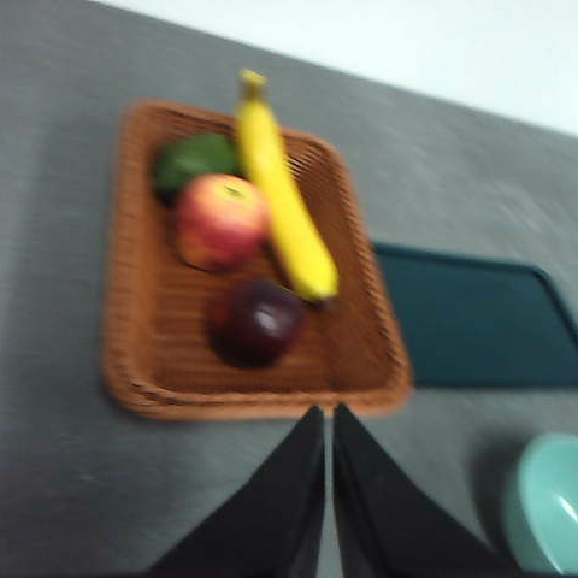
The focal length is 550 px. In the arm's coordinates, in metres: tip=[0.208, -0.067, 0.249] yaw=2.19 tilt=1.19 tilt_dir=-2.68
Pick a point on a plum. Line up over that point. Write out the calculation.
Plum: at (255, 322)
Going straight down, the gripper lands: below the picture
Offset right in the picture: about 0.009 m
Offset up in the picture: about 0.171 m
Picture right, in the arm's axes = (cos(yaw), sin(yaw)) = (cos(2.19), sin(2.19)) = (-0.580, 0.814)
Picture up, in the arm's axes = (-sin(yaw), cos(yaw)) = (-0.814, -0.580)
Move = offset right * picture right + offset up * picture up = 0.009 * (-0.580, 0.814) + 0.171 * (-0.814, -0.580) = (-0.144, -0.092) m
Target = tip + move = (0.208, -0.067) + (-0.144, -0.092) = (0.064, -0.159) m
Length of the move = sqrt((-0.144)^2 + (-0.092)^2) = 0.171 m
Lined up to begin with (within 0.02 m)? 0.171 >= 0.02, so no
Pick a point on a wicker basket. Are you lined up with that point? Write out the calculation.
Wicker basket: at (135, 300)
Going straight down, the gripper lands: below the picture
Offset right in the picture: about -0.066 m
Offset up in the picture: about 0.171 m
Picture right, in the arm's axes = (cos(yaw), sin(yaw)) = (cos(2.19), sin(2.19)) = (-0.580, 0.814)
Picture up, in the arm's axes = (-sin(yaw), cos(yaw)) = (-0.814, -0.580)
Move = offset right * picture right + offset up * picture up = -0.066 * (-0.580, 0.814) + 0.171 * (-0.814, -0.580) = (-0.101, -0.153) m
Target = tip + move = (0.208, -0.067) + (-0.101, -0.153) = (0.107, -0.220) m
Length of the move = sqrt((-0.101)^2 + (-0.153)^2) = 0.183 m
Lined up (within 0.02 m)? 0.183 >= 0.02, so no
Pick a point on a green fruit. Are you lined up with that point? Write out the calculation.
Green fruit: at (193, 159)
Going straight down, the gripper lands: below the picture
Offset right in the picture: about -0.059 m
Offset up in the picture: about 0.316 m
Picture right, in the arm's axes = (cos(yaw), sin(yaw)) = (cos(2.19), sin(2.19)) = (-0.580, 0.814)
Picture up, in the arm's axes = (-sin(yaw), cos(yaw)) = (-0.814, -0.580)
Move = offset right * picture right + offset up * picture up = -0.059 * (-0.580, 0.814) + 0.316 * (-0.814, -0.580) = (-0.223, -0.231) m
Target = tip + move = (0.208, -0.067) + (-0.223, -0.231) = (-0.015, -0.298) m
Length of the move = sqrt((-0.223)^2 + (-0.231)^2) = 0.321 m
Lined up (within 0.02 m)? 0.321 >= 0.02, so no
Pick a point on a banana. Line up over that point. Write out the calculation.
Banana: at (282, 198)
Going straight down, the gripper lands: below the picture
Offset right in the picture: about 0.017 m
Offset up in the picture: about 0.312 m
Picture right, in the arm's axes = (cos(yaw), sin(yaw)) = (cos(2.19), sin(2.19)) = (-0.580, 0.814)
Picture up, in the arm's axes = (-sin(yaw), cos(yaw)) = (-0.814, -0.580)
Move = offset right * picture right + offset up * picture up = 0.017 * (-0.580, 0.814) + 0.312 * (-0.814, -0.580) = (-0.264, -0.167) m
Target = tip + move = (0.208, -0.067) + (-0.264, -0.167) = (-0.056, -0.234) m
Length of the move = sqrt((-0.264)^2 + (-0.167)^2) = 0.312 m
Lined up to begin with (within 0.02 m)? 0.312 >= 0.02, so no
